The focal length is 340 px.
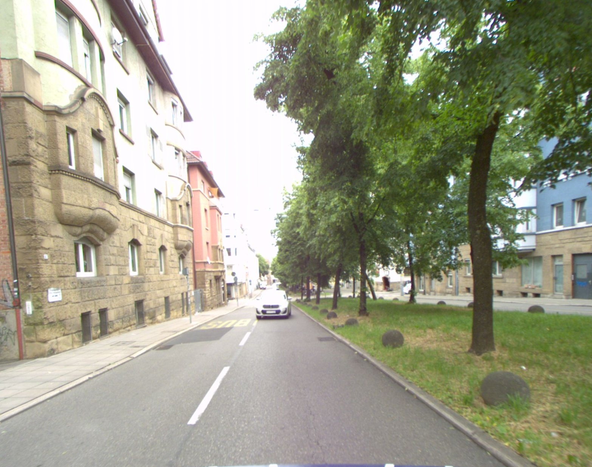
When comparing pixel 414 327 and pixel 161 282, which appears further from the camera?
pixel 161 282

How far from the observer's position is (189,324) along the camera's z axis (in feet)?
57.3

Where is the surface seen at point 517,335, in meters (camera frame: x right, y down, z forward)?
(4.88, 2.28, 7.70)

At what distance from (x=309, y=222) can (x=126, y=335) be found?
32.7 feet

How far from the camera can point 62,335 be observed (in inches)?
371

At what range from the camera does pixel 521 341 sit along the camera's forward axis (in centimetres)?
698

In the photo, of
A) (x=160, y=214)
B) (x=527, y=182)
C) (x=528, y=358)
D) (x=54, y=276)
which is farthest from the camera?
(x=160, y=214)

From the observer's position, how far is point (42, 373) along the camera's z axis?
734cm

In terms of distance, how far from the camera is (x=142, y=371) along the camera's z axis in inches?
298

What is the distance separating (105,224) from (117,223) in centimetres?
106

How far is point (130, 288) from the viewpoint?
14485 mm

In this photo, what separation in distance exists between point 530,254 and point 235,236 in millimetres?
43342

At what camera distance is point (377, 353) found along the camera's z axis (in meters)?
7.50

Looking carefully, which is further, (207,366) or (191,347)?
(191,347)

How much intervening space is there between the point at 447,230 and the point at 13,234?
15751mm

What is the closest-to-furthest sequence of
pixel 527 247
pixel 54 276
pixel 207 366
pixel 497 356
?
pixel 497 356
pixel 207 366
pixel 54 276
pixel 527 247

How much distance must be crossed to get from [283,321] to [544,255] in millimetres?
19312

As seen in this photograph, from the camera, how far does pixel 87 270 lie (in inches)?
481

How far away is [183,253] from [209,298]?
903 cm

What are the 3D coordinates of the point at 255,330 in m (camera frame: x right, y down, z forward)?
(-1.76, 4.11, 14.01)

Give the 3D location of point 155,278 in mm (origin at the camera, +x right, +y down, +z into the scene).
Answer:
(-7543, 2375, 17754)

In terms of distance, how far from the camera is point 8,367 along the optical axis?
8270mm

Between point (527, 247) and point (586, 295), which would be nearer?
point (586, 295)
